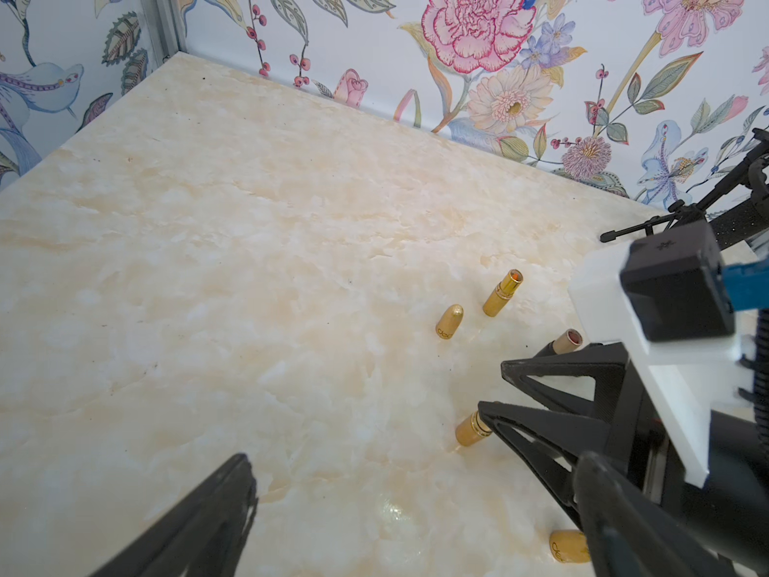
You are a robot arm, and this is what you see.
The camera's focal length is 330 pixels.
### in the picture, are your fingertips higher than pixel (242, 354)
No.

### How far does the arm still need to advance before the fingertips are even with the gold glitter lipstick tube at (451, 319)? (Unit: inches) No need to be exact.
Looks like 8 inches.

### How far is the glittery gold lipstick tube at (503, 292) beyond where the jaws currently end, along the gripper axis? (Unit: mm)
The glittery gold lipstick tube at (503, 292): 240 millimetres.

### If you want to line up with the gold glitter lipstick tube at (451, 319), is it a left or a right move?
The gold glitter lipstick tube at (451, 319)? right.

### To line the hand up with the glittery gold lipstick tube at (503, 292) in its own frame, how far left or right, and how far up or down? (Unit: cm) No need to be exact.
It's 9 centimetres right and 7 centimetres down in the gripper's frame.

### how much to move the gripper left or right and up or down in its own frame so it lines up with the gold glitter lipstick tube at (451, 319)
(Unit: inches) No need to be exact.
The sideways and vertical offset from the gripper's axis to the gold glitter lipstick tube at (451, 319) is 1 inch right and 3 inches down.

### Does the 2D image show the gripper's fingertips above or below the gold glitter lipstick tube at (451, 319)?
The gripper's fingertips appear below the gold glitter lipstick tube at (451, 319) in the 2D image.

